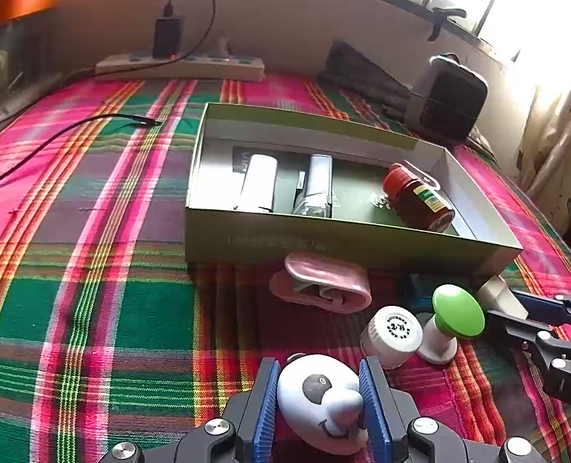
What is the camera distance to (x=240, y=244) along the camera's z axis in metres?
0.154

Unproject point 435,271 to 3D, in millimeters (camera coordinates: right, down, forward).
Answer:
(101, 25, 194)

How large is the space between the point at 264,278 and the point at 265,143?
15.0 centimetres

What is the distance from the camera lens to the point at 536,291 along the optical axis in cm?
21.9

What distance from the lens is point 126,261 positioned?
0.153 metres

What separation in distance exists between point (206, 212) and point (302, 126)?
0.530 feet

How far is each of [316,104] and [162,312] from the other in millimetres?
361

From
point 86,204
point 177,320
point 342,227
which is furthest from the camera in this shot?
point 86,204

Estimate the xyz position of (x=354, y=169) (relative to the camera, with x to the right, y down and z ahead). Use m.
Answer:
(0.060, -0.057, 0.275)

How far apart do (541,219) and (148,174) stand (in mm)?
507

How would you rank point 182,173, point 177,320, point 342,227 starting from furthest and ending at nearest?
1. point 182,173
2. point 342,227
3. point 177,320

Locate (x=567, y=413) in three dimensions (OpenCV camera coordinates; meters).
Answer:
(0.202, 0.121, 0.127)

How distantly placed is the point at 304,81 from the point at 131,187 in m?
0.401

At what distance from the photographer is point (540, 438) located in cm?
11.2

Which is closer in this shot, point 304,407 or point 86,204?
point 304,407

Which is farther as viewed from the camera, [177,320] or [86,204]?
[86,204]

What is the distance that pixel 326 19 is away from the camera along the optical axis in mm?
469

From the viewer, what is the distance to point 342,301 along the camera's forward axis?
0.152 m

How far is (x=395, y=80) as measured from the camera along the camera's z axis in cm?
49.9

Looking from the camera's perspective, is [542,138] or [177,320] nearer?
[177,320]

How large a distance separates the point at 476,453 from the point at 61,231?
0.220 meters

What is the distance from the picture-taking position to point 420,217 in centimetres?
21.2

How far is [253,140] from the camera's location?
0.269 m
